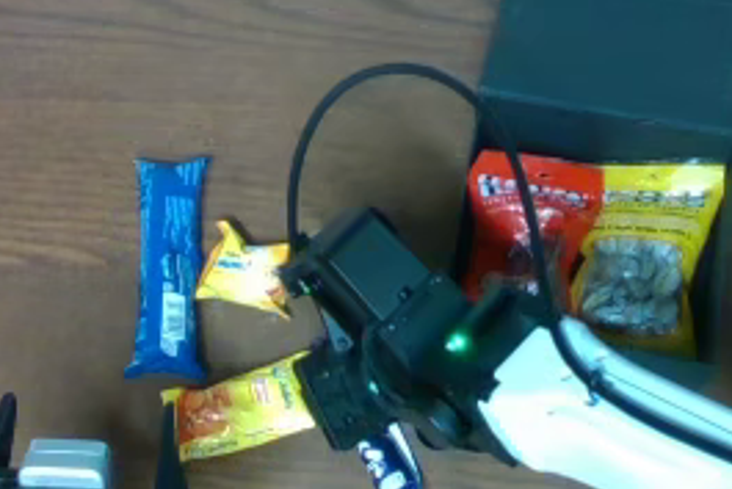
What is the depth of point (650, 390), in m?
0.55
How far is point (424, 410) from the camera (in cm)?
61.7
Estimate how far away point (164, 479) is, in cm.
71.2
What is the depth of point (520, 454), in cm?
60.1
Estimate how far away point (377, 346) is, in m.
0.73
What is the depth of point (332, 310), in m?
0.68
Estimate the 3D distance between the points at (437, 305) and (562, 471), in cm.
12.2
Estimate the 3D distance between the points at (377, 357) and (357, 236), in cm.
9.9
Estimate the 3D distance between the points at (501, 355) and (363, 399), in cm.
17.6
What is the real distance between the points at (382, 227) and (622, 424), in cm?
18.3
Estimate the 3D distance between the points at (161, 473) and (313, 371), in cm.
10.9
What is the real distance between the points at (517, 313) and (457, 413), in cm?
5.7
